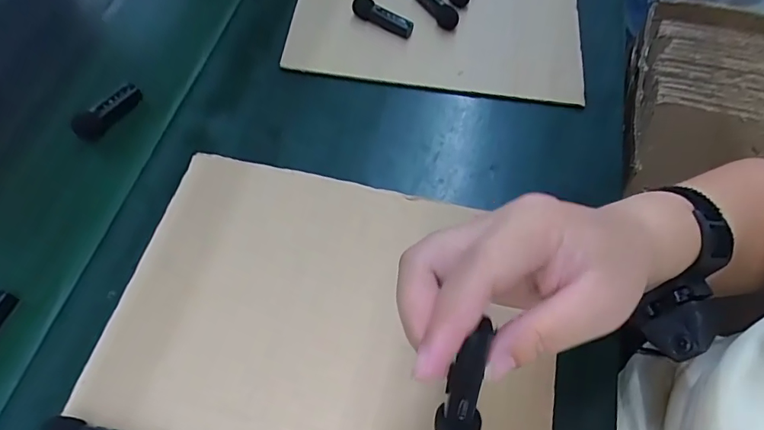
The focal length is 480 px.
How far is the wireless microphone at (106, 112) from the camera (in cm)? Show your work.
Edges: (75, 133), (142, 94)
Real span parallel to the image plane ≈ 6.8 cm
Span in pixels = √((142 − 75)² + (133 − 94)²) = 78 px
Distance from the camera = focal length × real span ÷ span in pixels = 480 × 6.8 ÷ 78 = 41.8 cm
